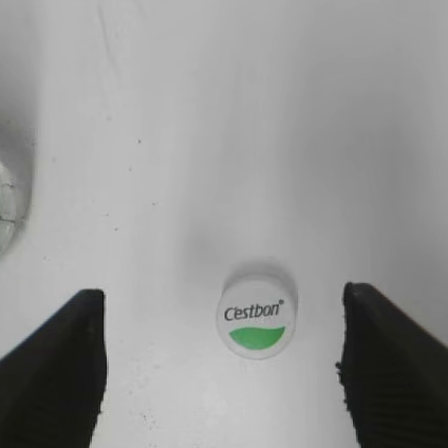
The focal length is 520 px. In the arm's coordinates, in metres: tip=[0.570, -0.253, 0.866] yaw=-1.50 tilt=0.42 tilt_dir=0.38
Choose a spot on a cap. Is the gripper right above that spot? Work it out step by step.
Cap: pixel (256, 327)
Spot straight below the gripper: (248, 278)
Gap right in the picture ~ 0.004 m
Gap up in the picture ~ -0.017 m
Picture right, in the arm's axes = (cos(yaw), sin(yaw)) = (cos(-1.50), sin(-1.50)) = (0.071, -0.997)
Picture up, in the arm's axes = (-sin(yaw), cos(yaw)) = (0.997, 0.071)
Move = gap right * picture right + gap up * picture up = 0.004 * (0.071, -0.997) + (-0.017) * (0.997, 0.071) = (-0.017, -0.005) m
Target = tip + move = (0.570, -0.253) + (-0.017, -0.005) = (0.553, -0.258) m
Length of the move = sqrt((-0.017)**2 + (-0.005)**2) = 0.018 m
Lined up (within 0.02 m)? 0.018 < 0.02, so yes
